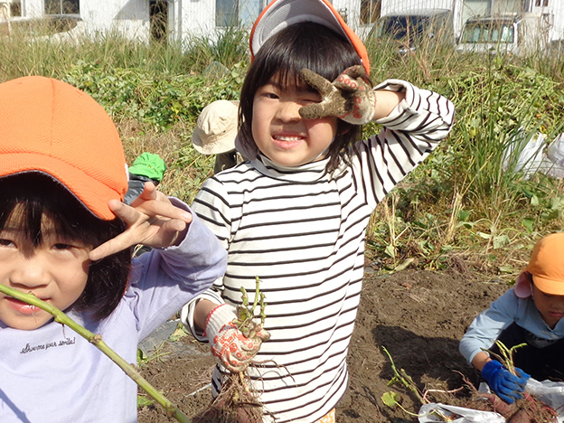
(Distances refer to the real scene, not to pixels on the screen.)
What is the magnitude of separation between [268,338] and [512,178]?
15.8 ft

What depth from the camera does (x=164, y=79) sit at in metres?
8.88

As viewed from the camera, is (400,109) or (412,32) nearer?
(400,109)

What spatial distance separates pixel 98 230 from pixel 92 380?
1.01 feet

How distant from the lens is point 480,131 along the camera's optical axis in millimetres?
6002

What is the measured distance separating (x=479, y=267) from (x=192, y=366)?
262cm

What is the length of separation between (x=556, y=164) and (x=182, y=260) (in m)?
6.36

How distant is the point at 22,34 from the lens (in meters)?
10.3

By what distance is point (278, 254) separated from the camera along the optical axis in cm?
179

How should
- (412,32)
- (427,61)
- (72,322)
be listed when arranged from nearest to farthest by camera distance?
(72,322), (427,61), (412,32)

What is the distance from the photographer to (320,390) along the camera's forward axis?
1862 millimetres

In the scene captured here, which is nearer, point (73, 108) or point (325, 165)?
point (73, 108)

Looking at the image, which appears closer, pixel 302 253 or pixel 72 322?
pixel 72 322

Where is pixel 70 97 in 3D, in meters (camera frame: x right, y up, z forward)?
(-0.36, 0.20, 1.13)

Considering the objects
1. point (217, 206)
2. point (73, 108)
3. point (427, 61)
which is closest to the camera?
point (73, 108)

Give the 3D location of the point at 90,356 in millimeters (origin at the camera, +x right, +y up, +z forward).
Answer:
(-370, -281, 1245)

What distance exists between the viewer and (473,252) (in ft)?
18.1

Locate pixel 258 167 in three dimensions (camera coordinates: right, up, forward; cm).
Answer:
(-7, 12, 186)

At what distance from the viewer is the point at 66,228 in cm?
110

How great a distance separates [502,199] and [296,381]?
4434mm

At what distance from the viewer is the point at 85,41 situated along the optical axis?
408 inches

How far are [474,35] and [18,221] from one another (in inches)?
322

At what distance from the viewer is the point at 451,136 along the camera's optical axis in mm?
6158
